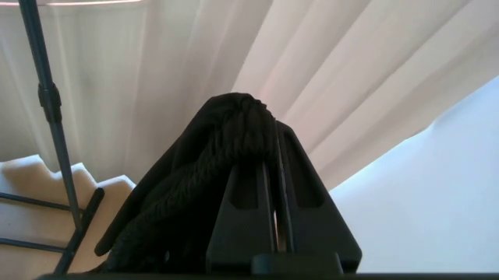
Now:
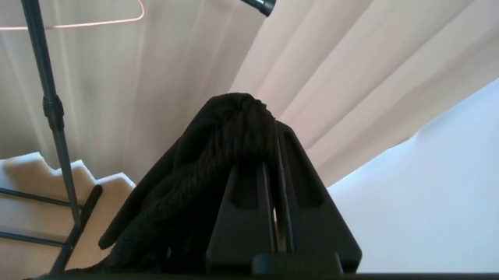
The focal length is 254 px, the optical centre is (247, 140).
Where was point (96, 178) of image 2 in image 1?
[97, 181]
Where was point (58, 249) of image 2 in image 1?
[59, 255]
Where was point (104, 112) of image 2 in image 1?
[104, 110]
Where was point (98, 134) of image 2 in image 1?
[99, 133]
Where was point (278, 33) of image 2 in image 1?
[286, 17]
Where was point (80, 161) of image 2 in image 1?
[81, 164]
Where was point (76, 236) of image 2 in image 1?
[77, 241]
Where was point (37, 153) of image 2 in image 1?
[37, 156]
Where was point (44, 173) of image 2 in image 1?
[43, 176]
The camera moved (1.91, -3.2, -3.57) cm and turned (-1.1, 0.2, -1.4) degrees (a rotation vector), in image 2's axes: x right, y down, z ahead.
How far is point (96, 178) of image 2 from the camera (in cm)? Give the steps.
Same point in image 1: (97, 181)
Lens distortion: small
Without the rotation = (97, 181) rotated by (1.1, -0.2, 1.4) degrees = (95, 172)
Shift in y = 172 − 178 = -6 px, too small to triangulate
Depth by eye ≈ 123.2 cm
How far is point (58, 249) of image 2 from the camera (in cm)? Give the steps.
Same point in image 1: (59, 255)
Lens distortion: small
Without the rotation = (59, 255) rotated by (1.1, -0.2, 1.4) degrees = (57, 245)
Shift in y = 245 − 249 = -4 px, too small to triangulate
Depth by eye ≈ 103.1 cm
